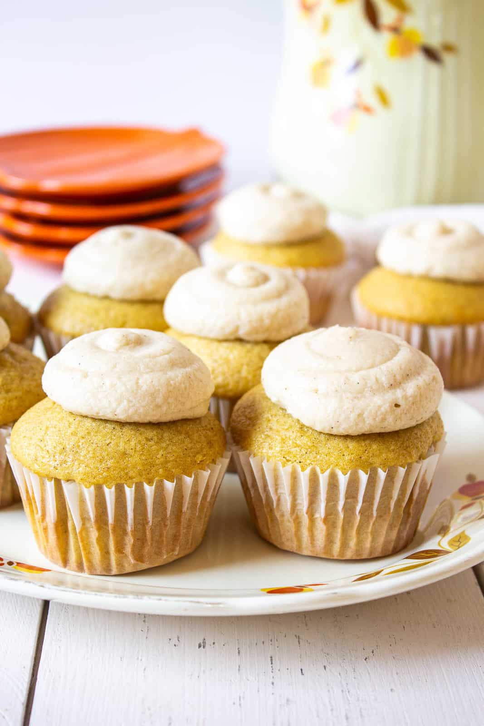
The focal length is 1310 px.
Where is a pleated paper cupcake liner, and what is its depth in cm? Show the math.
Position in the image: (117, 518)
Edges: (30, 522), (209, 516)
Size in pixels = √((209 − 30)² + (522 − 516)²) = 179 px
Physical size ≈ 5.7 cm
Depth = focal length × physical size ÷ size in pixels = 1310 × 5.7 ÷ 179 = 41.7 cm
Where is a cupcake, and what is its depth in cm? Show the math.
Position in the image: (120, 453)
Edges: (99, 573), (140, 331)
Size in pixels = √((140 − 99)² + (573 − 331)²) = 245 px
Physical size ≈ 7.8 cm
Depth = focal length × physical size ÷ size in pixels = 1310 × 7.8 ÷ 245 = 41.7 cm
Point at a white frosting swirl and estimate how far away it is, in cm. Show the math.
Position in the image: (352, 380)
Edges: (262, 372), (442, 390)
Size in pixels = √((442 − 262)² + (390 − 372)²) = 181 px
Physical size ≈ 5.8 cm
Depth = focal length × physical size ÷ size in pixels = 1310 × 5.8 ÷ 181 = 42.0 cm
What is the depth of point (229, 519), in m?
0.461
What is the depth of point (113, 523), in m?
0.419
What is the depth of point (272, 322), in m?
0.485
